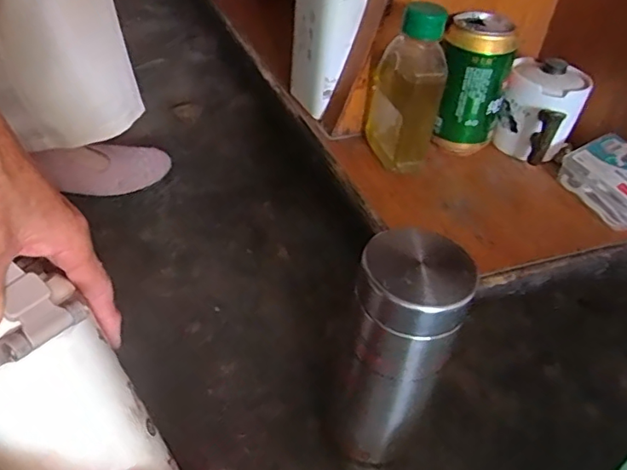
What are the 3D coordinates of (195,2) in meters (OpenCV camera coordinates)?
(-0.220, -0.434, 1.004)

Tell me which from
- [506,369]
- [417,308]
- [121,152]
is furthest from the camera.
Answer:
[121,152]

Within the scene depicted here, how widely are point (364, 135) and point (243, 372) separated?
0.246 metres

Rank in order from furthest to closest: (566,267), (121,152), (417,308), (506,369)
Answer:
(121,152)
(506,369)
(566,267)
(417,308)

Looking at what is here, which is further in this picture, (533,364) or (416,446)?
(533,364)

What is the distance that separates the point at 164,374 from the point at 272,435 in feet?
0.338

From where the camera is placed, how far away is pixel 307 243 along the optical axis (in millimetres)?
581

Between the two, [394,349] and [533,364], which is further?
[533,364]

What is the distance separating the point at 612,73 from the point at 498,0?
15.3cm

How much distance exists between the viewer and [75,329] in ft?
0.929

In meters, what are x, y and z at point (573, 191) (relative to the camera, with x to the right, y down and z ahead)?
(0.233, -0.039, 0.479)

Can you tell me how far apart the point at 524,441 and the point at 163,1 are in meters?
0.974

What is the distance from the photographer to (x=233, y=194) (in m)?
0.638

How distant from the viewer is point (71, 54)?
44.7 cm

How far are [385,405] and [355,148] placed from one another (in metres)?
0.263

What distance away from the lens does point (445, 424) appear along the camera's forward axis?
437 mm

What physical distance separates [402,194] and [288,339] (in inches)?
6.34

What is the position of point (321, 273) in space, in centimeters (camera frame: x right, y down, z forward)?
(0.8, 3.9, 54.0)

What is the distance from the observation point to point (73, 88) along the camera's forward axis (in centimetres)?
46.1

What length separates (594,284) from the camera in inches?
22.25

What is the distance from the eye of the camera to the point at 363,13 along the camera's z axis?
47.6 cm

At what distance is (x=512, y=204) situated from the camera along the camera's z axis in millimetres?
456

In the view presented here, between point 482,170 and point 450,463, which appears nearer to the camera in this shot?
point 450,463
